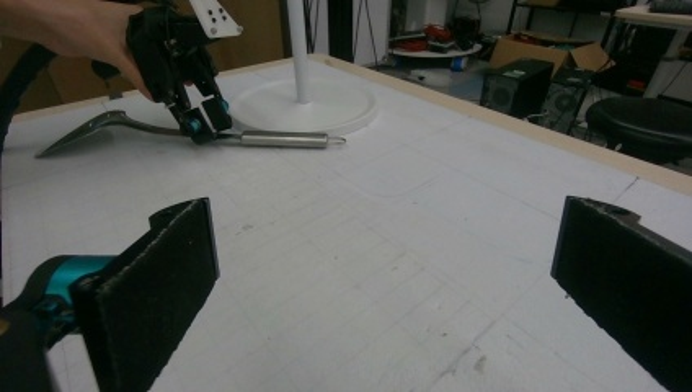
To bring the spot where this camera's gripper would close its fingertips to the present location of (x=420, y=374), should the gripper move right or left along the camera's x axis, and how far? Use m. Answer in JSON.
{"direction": "right", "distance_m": 0.032}

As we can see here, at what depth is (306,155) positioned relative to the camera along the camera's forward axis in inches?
15.59

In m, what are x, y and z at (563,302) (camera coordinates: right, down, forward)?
(0.144, 0.070, 0.231)

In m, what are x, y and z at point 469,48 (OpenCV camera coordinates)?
(0.985, -1.179, 2.803)

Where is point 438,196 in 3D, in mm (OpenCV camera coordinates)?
(86, 0, 329)

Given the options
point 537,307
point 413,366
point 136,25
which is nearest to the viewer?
point 413,366

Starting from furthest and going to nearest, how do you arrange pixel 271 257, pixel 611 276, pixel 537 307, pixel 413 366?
pixel 271 257
pixel 537 307
pixel 413 366
pixel 611 276

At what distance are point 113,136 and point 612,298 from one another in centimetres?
51.4

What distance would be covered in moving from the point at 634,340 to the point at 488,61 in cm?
330.8

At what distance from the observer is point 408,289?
24.2cm

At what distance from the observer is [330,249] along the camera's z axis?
275mm

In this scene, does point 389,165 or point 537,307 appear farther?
point 389,165

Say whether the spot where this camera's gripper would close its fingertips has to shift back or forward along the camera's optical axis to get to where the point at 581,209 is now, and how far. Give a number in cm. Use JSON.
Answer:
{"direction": "back", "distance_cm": 3.0}

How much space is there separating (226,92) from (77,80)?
1.067m

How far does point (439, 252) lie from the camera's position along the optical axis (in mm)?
271

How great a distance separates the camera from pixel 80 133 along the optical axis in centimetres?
42.8

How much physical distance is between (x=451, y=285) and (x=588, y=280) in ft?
0.556

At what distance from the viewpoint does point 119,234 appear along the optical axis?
293 mm

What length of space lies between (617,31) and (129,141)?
2617 mm

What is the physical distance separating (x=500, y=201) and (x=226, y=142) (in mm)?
308

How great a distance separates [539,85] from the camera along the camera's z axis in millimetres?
1631

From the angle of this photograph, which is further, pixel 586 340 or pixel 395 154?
pixel 395 154

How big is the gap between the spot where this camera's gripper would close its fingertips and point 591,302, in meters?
0.059

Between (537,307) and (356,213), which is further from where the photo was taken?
(356,213)

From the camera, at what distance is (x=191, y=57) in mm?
382

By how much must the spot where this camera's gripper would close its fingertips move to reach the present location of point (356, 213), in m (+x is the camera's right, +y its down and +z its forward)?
(0.001, 0.006, 0.199)

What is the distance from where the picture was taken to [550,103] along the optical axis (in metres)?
1.572
